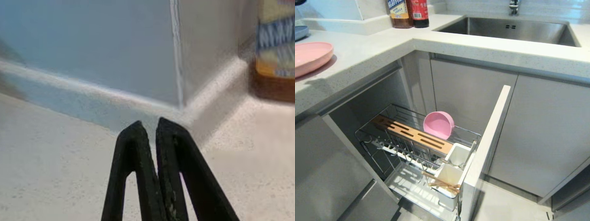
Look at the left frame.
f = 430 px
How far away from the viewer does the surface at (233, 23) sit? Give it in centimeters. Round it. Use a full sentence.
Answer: The distance between the lens and the surface at (233, 23) is 46 cm.
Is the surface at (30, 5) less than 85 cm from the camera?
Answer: yes
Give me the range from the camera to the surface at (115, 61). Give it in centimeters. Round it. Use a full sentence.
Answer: From the viewpoint of this photo, the surface at (115, 61) is 44 cm away.
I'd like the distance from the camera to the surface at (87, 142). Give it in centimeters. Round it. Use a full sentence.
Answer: Measured from the camera, the surface at (87, 142) is 47 cm away.
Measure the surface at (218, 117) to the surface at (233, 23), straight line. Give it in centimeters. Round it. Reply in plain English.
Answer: Straight-line distance, the surface at (218, 117) to the surface at (233, 23): 10 cm.
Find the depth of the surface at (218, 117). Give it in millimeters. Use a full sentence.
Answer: The distance from the camera to the surface at (218, 117) is 451 mm.
